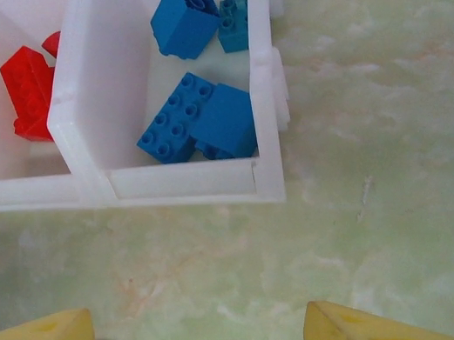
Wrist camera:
fingertips to the blue container near <181, 182>, forward component along the tool axis only, in millimeters? Format: JSON
Answer:
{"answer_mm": 114}
How far does the blue container near <181, 182> sit to either side of the jaws, in millimeters? Format: JSON Count right as positive.
Answer:
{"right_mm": -8}
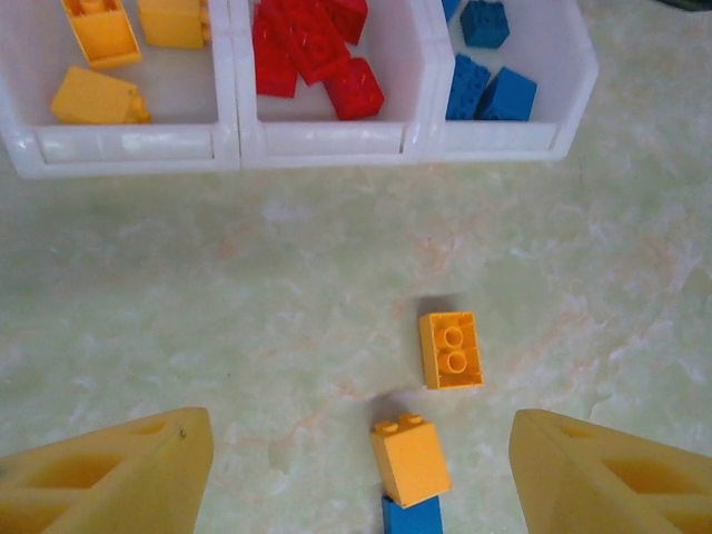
fingertips to the blue brick near <411, 517>, forward component along the tool axis only, in millimeters? Format: JSON
Answer:
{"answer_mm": 82}
How far does the blue brick near <411, 517> sit to either side of the jaws, in millimeters? Format: JSON Positive means right.
Answer:
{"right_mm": 29}
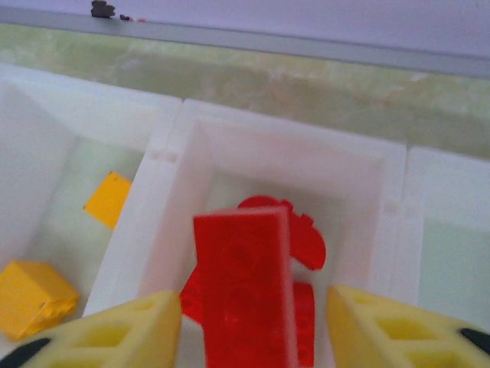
How far does the red lego near <245, 284> sit to either side of the jaws, in millimeters? Format: JSON Count right as positive.
Answer:
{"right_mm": -2}
